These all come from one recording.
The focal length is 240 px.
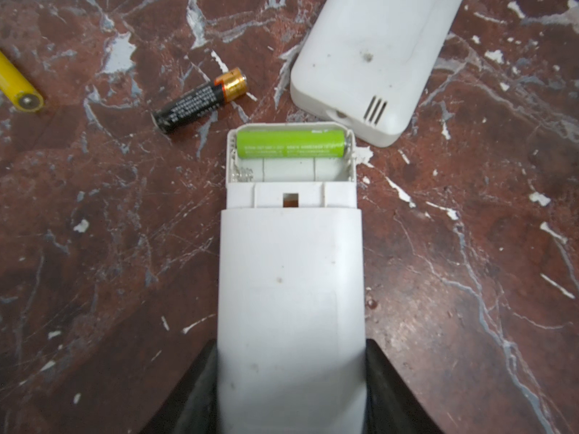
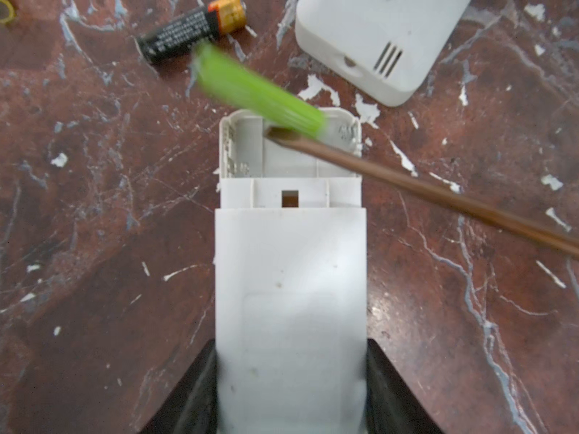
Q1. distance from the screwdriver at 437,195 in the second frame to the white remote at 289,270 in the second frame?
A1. Around 69 millimetres.

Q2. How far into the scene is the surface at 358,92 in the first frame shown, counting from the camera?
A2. Around 98 millimetres.

